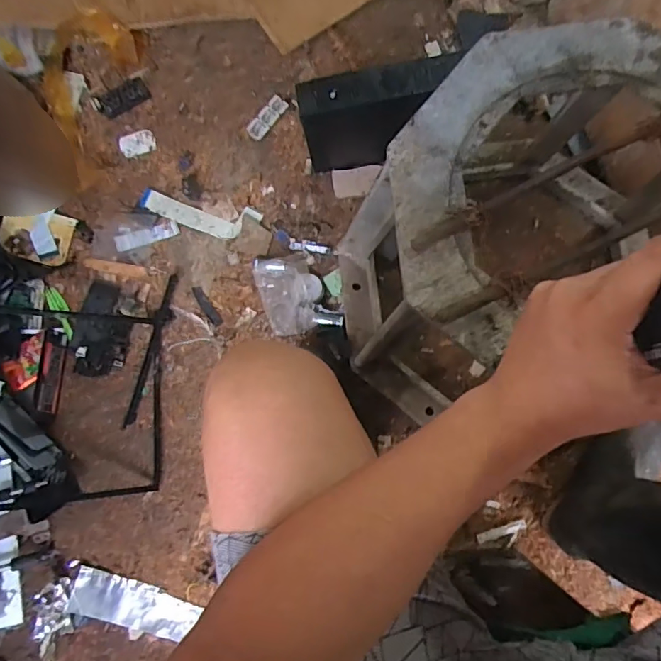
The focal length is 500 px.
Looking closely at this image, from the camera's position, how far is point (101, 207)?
872 millimetres

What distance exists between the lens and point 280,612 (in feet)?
0.856

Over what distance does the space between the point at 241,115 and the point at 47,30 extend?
14.54 inches

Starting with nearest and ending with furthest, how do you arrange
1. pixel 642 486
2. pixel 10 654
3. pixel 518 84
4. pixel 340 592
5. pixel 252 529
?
pixel 340 592 → pixel 252 529 → pixel 518 84 → pixel 642 486 → pixel 10 654

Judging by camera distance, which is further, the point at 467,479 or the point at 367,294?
the point at 367,294

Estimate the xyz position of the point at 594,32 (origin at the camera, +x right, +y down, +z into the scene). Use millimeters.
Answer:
(279, -314, 531)

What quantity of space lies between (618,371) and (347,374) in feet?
1.927

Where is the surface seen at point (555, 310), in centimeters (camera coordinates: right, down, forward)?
(11.6, -1.0, 26.0)

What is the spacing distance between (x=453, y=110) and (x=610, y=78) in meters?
0.169

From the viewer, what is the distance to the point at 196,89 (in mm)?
921

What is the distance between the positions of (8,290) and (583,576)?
999 mm

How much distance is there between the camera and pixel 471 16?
975 mm

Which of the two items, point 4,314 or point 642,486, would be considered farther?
point 4,314

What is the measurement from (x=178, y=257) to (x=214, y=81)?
1.111ft

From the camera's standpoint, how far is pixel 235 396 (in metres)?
0.339

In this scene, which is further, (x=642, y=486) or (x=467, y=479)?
(x=642, y=486)

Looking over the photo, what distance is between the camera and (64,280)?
86.3 cm

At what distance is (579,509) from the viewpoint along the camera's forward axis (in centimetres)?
67.3

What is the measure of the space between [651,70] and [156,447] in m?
0.810

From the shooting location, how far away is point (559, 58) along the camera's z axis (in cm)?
52.2

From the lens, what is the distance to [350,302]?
0.830 metres

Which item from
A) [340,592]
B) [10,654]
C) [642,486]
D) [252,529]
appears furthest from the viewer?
[10,654]

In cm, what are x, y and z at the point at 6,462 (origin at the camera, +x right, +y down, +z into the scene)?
(-44.3, 17.9, 68.6)
